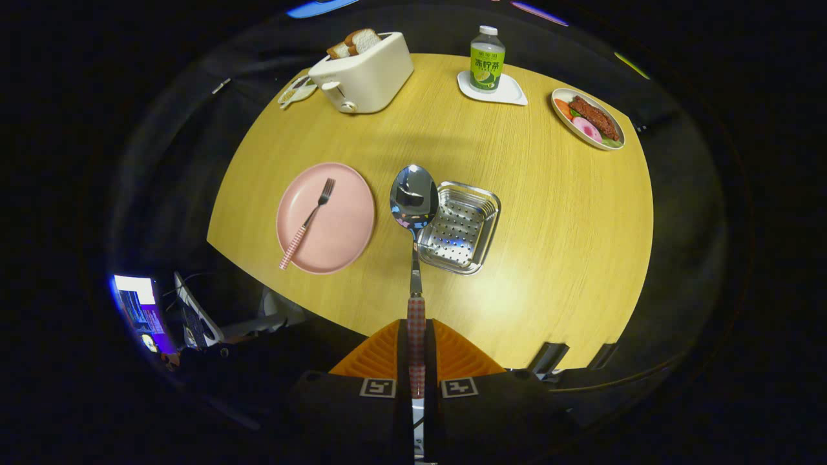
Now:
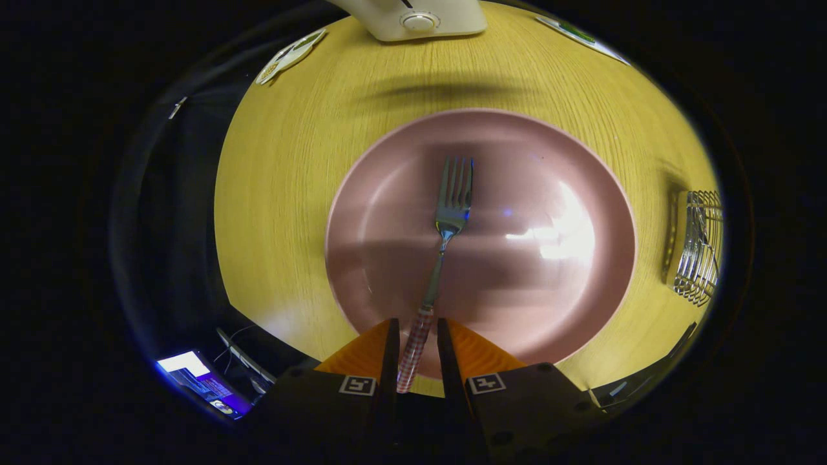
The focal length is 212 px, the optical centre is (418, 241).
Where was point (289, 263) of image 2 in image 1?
[259, 214]
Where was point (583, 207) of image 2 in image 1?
[367, 203]
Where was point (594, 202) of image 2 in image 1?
[371, 200]
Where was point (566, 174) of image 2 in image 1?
[364, 189]
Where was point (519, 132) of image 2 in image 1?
[351, 172]
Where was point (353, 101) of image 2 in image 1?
[313, 146]
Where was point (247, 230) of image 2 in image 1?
[243, 195]
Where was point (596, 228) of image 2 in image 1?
[371, 211]
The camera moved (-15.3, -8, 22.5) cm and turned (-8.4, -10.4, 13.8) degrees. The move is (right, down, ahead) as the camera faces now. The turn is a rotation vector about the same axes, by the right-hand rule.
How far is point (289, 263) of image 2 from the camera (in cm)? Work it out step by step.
Match in image 1: (259, 214)
Lens distortion: too large to triangulate
Estimated depth ≈ 21.9 cm
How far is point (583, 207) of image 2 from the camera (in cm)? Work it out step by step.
Match in image 1: (367, 203)
Lens distortion: too large to triangulate
Estimated depth ≈ 10.8 cm
